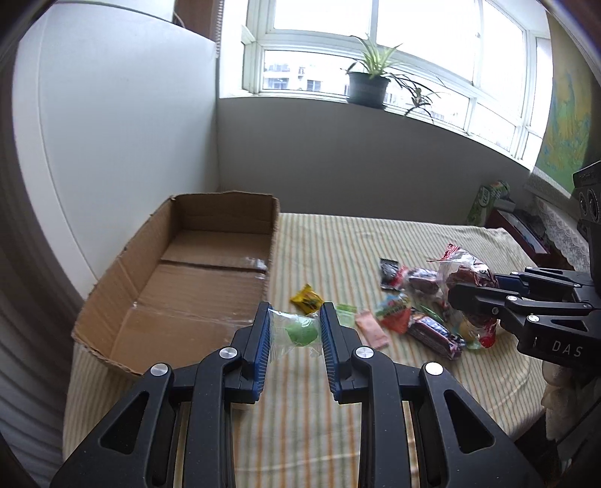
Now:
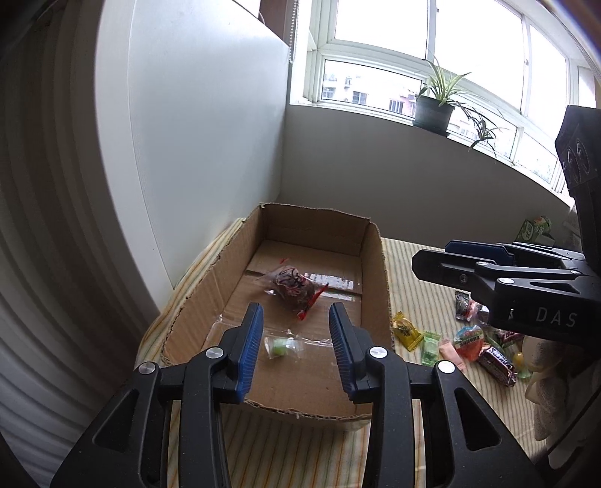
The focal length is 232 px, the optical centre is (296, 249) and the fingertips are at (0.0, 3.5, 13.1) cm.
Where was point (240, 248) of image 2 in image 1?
[151, 239]
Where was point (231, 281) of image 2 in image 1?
[144, 270]
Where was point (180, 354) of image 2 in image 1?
[93, 335]
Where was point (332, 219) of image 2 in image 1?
[238, 201]
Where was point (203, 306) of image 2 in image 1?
[113, 293]
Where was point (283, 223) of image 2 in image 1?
[195, 212]
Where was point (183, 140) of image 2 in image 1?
[93, 151]
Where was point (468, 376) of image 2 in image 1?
[395, 350]
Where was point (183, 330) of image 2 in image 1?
[94, 314]
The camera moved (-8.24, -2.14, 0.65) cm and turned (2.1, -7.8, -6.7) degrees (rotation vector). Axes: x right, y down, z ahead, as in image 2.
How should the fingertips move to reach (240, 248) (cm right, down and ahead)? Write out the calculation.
Same point in image 1: (151, 239)
Lens distortion: too large to triangulate
Depth by eye: about 27.4 cm
Right of the camera = (x - centre x) * depth / focal length = (240 - 296) * 27.4 / 232 = -6.6 cm
Down from the camera = (y - centre y) * depth / focal length = (248 - 249) * 27.4 / 232 = -0.1 cm
Offset = (right, down, depth) - fingertips = (-6.6, -0.1, 27.4) - (0.0, 3.5, 13.1) = (-6.6, -3.6, 14.3) cm
Between the fingers? no
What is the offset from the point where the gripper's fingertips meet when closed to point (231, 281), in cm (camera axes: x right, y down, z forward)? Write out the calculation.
Same point in image 1: (144, 270)
Lens distortion: too large to triangulate
Depth by eye: about 25.9 cm
Right of the camera: about -7.4 cm
Down from the camera: about 3.7 cm
Offset = (right, down, depth) - fingertips = (-7.4, 3.7, 25.9) - (0.0, 3.5, 13.1) = (-7.4, 0.2, 12.8) cm
Between the fingers? no
